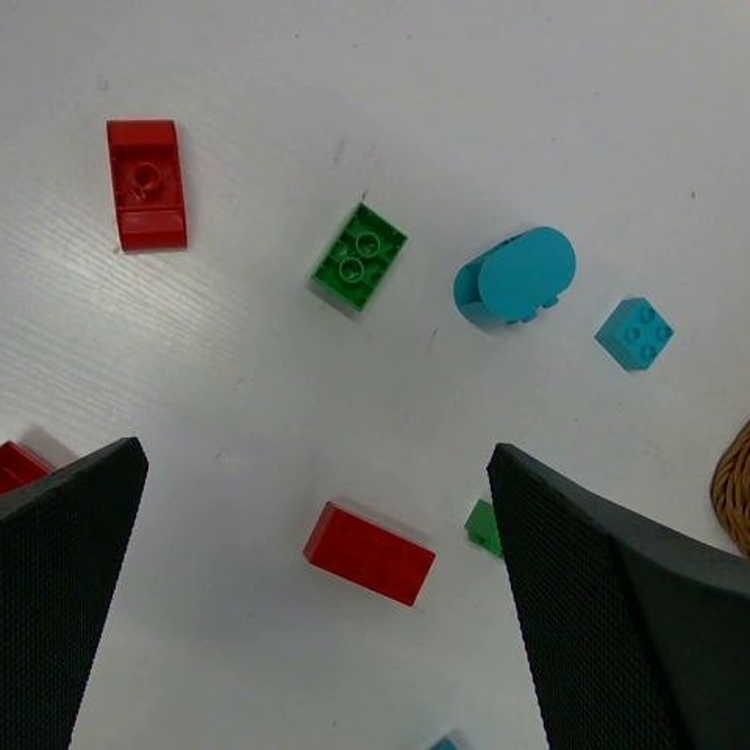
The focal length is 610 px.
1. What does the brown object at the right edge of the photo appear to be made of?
It appears to be made of woven wicker or a similar material.
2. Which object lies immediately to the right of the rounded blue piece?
A small blue studded brick
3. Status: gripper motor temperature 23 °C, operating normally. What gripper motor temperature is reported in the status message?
The reported gripper motor temperature is 23 °C.
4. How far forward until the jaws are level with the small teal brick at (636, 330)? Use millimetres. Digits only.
170
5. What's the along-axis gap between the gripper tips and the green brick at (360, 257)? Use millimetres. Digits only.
166
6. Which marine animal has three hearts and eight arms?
The octopus
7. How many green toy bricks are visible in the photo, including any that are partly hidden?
Two green bricks
